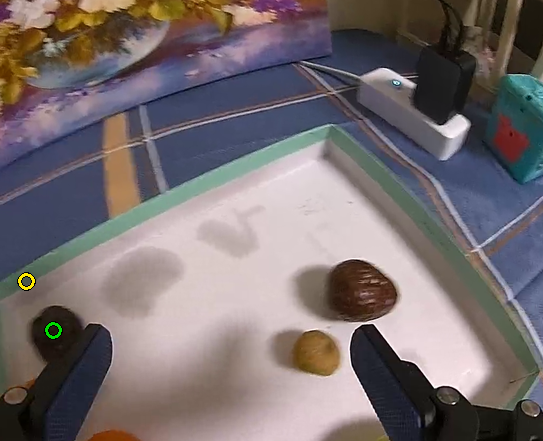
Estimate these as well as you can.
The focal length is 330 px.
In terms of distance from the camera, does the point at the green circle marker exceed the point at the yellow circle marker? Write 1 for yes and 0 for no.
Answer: 0
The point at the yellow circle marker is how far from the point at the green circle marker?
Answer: Somewhere around 0.059 m.
